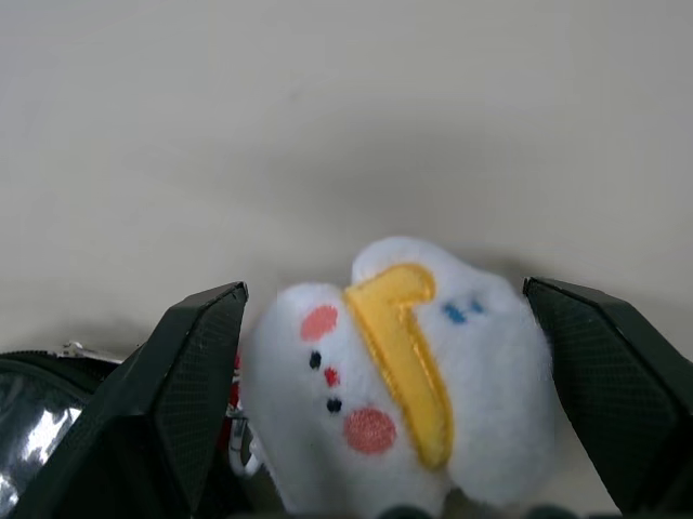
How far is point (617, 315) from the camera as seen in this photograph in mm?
72

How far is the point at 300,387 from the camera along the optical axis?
0.09m

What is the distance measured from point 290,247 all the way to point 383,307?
41mm

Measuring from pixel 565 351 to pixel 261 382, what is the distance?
0.206 ft

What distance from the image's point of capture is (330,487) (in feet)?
0.27

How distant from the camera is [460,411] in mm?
81

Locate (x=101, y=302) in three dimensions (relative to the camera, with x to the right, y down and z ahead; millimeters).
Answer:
(-76, 13, 134)

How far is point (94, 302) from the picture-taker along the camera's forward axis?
0.14 meters

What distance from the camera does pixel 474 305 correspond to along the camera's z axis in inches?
3.40

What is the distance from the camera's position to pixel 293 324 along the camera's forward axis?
9.4 centimetres

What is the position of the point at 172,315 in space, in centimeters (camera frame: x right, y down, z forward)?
(-3.0, 1.0, 7.5)

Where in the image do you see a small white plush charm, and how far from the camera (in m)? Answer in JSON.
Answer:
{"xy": [401, 367], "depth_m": 0.081}

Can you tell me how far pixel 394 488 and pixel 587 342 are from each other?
0.04 m

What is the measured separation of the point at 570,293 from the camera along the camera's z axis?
0.08 m
